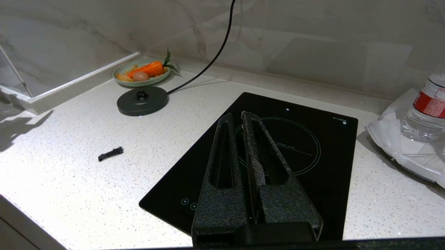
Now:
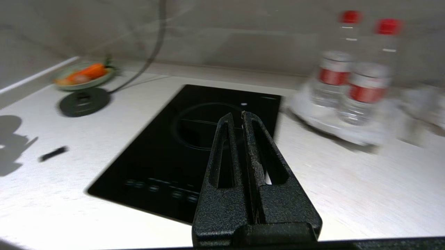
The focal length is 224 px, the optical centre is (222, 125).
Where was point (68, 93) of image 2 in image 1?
[127, 89]
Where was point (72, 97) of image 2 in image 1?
[130, 95]
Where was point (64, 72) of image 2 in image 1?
[125, 67]
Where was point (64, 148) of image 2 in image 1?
[121, 150]
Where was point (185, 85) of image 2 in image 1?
[245, 93]
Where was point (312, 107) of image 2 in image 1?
[402, 140]
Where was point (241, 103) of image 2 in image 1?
[307, 122]
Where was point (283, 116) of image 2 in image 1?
[359, 144]
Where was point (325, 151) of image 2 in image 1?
[419, 200]
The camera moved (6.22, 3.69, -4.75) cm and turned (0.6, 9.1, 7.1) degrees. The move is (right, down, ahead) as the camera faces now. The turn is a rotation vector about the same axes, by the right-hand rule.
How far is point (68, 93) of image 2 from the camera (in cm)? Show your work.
Same point in image 1: (127, 89)
Lens distortion: small
Without the rotation = (127, 89) rotated by (-0.6, -9.1, -7.1) degrees = (78, 104)
Parallax in y = 104 − 93 = 11 px
Pixels from centre = 104 − 125 = -21 px
Depth = (focal length × move down − pixels from centre × move ahead) / parallax = (224 × 3.69 − (-21) × (-4.75)) / 11 = (826.56 − 99.75) / 11 = 726.81 / 11 = 66.1 cm
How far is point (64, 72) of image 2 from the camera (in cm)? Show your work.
Same point in image 1: (125, 67)
Lens distortion: small
Without the rotation = (125, 67) rotated by (-0.6, -9.1, -7.1) degrees = (72, 80)
Parallax in x = 72 − 64 = 8 px, too small to triangulate
Depth by eye ≈ 75.2 cm
